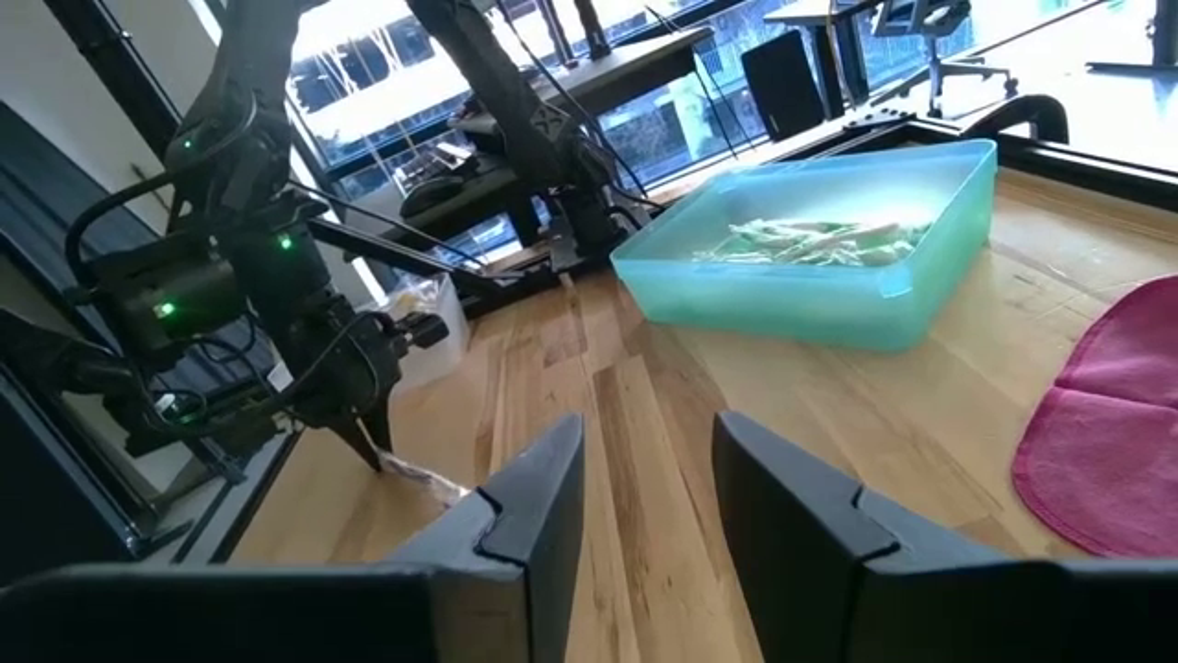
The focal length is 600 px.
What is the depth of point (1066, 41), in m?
3.132
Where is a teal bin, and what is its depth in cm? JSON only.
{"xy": [860, 306], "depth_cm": 36.9}
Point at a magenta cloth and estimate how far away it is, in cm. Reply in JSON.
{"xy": [1097, 450], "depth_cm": 26.7}
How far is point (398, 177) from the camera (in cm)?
132.1
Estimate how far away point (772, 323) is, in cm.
43.5
